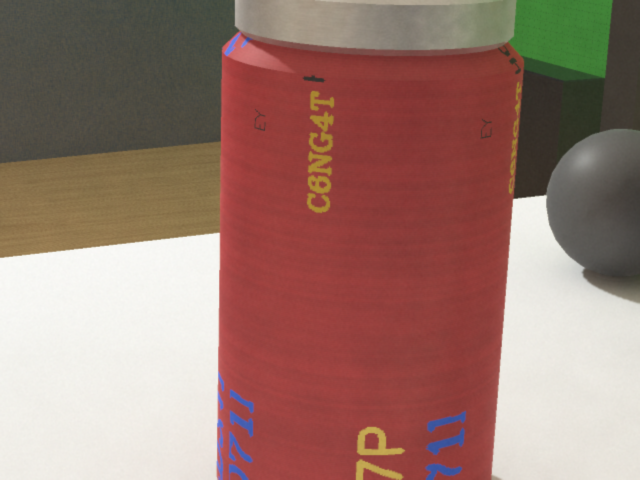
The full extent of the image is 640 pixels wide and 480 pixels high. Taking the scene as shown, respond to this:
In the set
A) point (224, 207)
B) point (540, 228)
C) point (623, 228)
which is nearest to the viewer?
point (224, 207)

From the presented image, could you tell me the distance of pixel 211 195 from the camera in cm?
364.3

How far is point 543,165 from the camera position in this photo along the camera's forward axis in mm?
3293

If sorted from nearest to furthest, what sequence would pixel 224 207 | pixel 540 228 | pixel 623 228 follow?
1. pixel 224 207
2. pixel 623 228
3. pixel 540 228

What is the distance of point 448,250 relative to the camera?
351mm

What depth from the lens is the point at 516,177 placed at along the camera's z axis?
11.145 ft

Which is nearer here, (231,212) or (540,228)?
(231,212)

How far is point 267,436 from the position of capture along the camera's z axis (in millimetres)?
370

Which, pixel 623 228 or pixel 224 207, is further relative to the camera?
pixel 623 228

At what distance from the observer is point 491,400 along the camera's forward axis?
383 millimetres

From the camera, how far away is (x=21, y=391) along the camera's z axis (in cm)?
47.2

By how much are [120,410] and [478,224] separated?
0.537 feet

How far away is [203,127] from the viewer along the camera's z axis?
13.840 ft

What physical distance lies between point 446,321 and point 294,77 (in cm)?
7.6

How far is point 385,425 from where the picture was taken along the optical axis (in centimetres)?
36.0

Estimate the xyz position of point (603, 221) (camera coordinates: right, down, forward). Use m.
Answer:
(0.122, -0.008, 0.585)

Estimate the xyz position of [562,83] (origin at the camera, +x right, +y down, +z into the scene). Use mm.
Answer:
(572, -369, 3194)

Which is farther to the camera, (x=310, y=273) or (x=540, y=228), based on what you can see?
(x=540, y=228)

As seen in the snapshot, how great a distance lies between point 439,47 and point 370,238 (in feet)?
0.167

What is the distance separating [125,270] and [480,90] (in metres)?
0.294

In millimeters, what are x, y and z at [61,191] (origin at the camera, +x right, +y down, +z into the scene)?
(-693, -130, 3630)

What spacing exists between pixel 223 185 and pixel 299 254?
0.116 feet

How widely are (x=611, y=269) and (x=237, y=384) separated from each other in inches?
10.74
